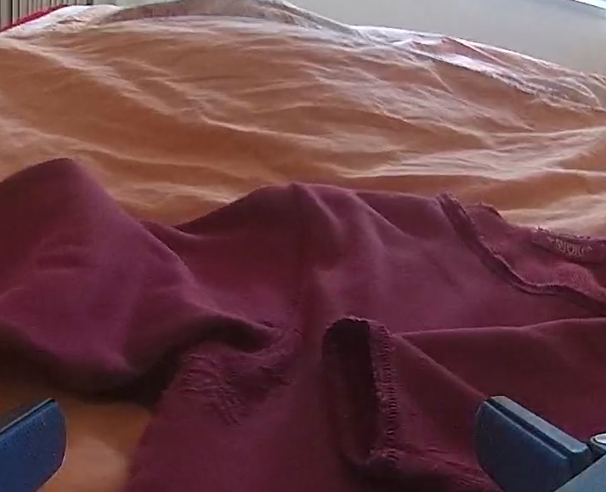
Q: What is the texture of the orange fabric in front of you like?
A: It is wrinkled, with soft creases running across it.
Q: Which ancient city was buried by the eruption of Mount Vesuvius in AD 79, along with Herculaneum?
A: Pompeii was buried along with Herculaneum in that eruption.
Q: Are the camera and the dark red long-sleeved shirt located at (433, 310) more than 50 centimetres apart? Reply YES or NO.
A: NO.
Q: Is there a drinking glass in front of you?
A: No, there is no drinking glass in view.
Q: depth of the folded cuff located at (372, 394)
I need it in centimetres.
A: 24.3
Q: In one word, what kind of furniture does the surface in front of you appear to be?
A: Bed
